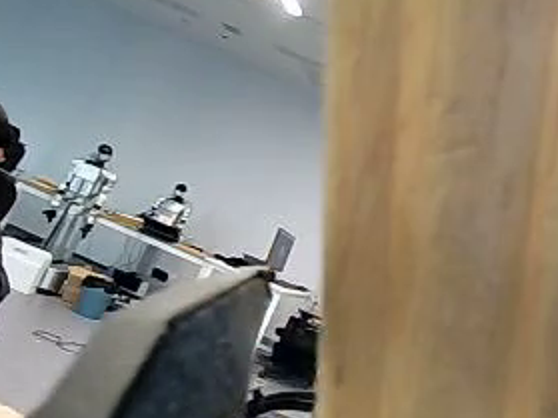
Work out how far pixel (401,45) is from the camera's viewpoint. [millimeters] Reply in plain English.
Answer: Pixel (401,45) lies at roughly 74 mm from the camera.
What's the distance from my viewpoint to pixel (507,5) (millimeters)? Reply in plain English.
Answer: In this image, the depth of pixel (507,5) is roughly 67 mm.
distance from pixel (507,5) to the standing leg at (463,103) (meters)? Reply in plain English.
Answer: The segment joining pixel (507,5) and the standing leg at (463,103) has a length of 0.013 m.
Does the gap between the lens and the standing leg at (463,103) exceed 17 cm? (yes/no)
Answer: no
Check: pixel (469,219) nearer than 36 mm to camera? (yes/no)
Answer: no
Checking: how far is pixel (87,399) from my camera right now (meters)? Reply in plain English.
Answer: The depth of pixel (87,399) is 0.065 m.
